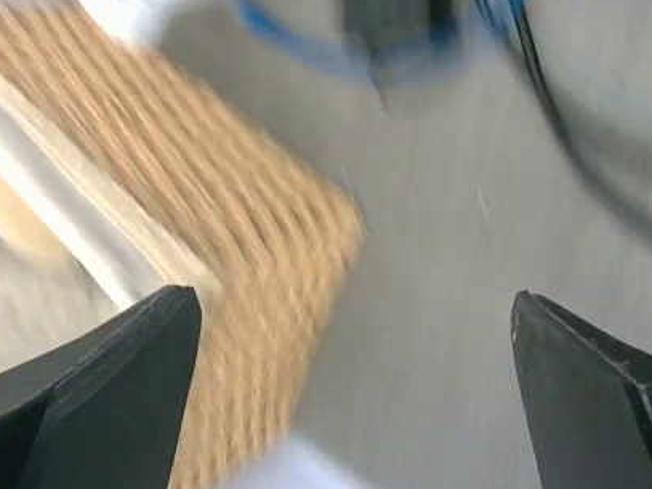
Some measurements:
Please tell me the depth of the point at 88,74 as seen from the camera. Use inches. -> Approx. 17.6 inches
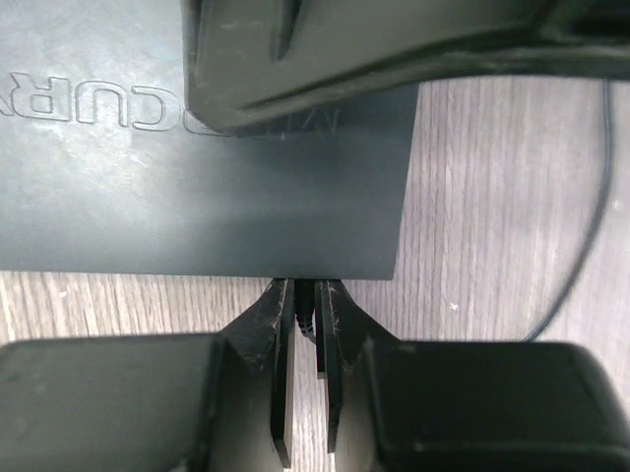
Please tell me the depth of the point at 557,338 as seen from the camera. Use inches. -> Approx. 7.4 inches
